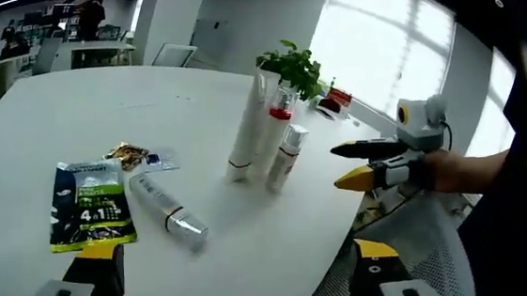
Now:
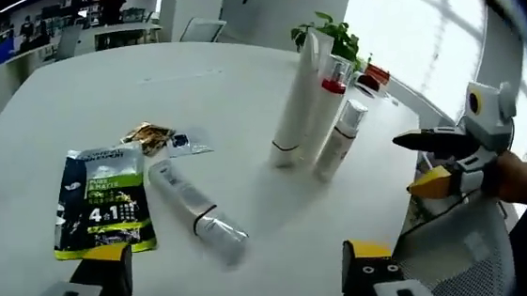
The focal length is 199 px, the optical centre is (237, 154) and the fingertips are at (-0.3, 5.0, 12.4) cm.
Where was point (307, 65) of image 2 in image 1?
[255, 98]
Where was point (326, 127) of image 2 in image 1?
[274, 147]
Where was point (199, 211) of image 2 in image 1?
[170, 211]
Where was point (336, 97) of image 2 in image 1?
[282, 122]
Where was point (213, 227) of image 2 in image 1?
[180, 224]
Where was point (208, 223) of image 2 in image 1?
[177, 220]
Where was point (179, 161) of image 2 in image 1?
[153, 175]
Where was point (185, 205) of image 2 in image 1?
[159, 207]
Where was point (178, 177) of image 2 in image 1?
[153, 185]
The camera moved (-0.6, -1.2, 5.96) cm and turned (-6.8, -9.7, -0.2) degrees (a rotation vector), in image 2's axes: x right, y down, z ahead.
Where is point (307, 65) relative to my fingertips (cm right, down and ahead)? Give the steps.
Match in image 1: (255, 98)
Lens distortion: too large to triangulate
Depth by eye ≈ 18.7 cm
Right of the camera ≈ 7.4 cm
Down from the camera ≈ -9.5 cm
Offset = (right, down, depth) - fingertips = (7.4, -9.5, 18.7) - (-0.3, 5.0, 12.4) = (7.7, -14.5, 6.3) cm
Would closing now pinch that exact spot? no
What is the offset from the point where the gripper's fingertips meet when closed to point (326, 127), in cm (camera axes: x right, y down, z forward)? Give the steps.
Match in image 1: (274, 147)
Lens distortion: too large to triangulate
Depth by eye ≈ 26.7 cm
Right of the camera ≈ 12.9 cm
Down from the camera ≈ -4.0 cm
Offset = (right, down, depth) - fingertips = (12.9, -4.0, 26.7) - (-0.3, 5.0, 12.4) = (13.2, -9.0, 14.3) cm
Would closing now pinch that exact spot? no
